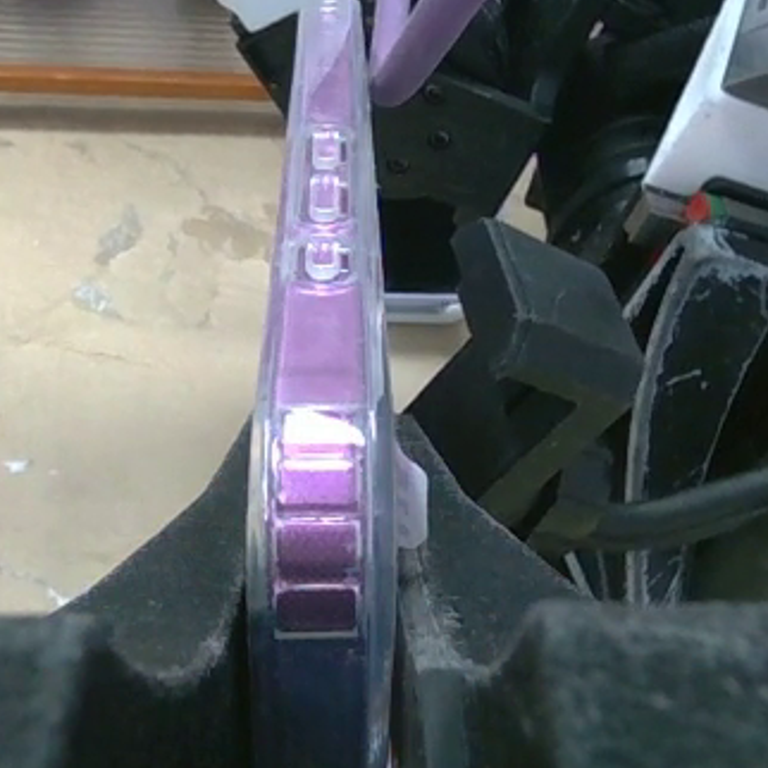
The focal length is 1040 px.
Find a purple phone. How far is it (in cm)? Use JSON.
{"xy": [325, 454], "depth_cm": 8.2}
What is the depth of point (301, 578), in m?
0.076
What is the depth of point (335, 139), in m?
0.118
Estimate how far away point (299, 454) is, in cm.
8.1
